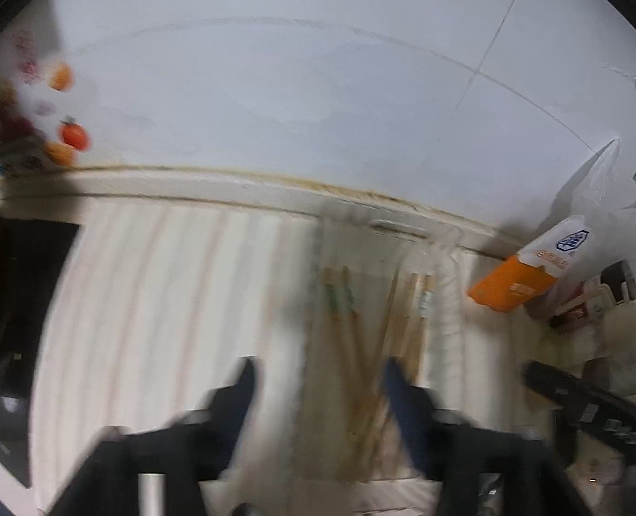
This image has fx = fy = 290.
(1) Do you think the orange-and-white carton at (525,274) or the spot at pixel (409,213) is closer to the camera?
Solution: the orange-and-white carton at (525,274)
(2) Estimate the camera's range to the spot at pixel (126,228).
Solution: 0.322 metres
(3) What's the camera's distance to the spot at pixel (159,378)?
Solution: 0.245 metres
(4) need distance the orange-and-white carton at (525,274) to the spot at pixel (159,378)
Solution: 0.424 metres
(5) The spot at pixel (424,330) from the spot at pixel (348,197), distance?
Solution: 0.181 metres
(6) Tell me the distance from the camera to the spot at pixel (276,446).
Solution: 0.231 metres
(7) Let me know the depth of the spot at pixel (364,481).
Solution: 0.221 metres
(8) what depth is the spot at pixel (348,197) at
Solution: 0.335 metres
